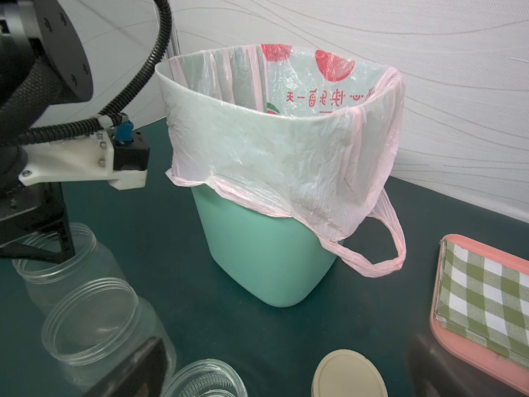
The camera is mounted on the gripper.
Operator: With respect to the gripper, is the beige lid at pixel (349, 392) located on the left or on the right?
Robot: The answer is right.
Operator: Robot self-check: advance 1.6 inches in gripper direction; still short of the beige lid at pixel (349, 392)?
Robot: yes
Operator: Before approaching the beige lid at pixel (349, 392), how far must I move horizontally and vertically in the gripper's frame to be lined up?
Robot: Shift 2.7 inches to the right and 7.7 inches down.
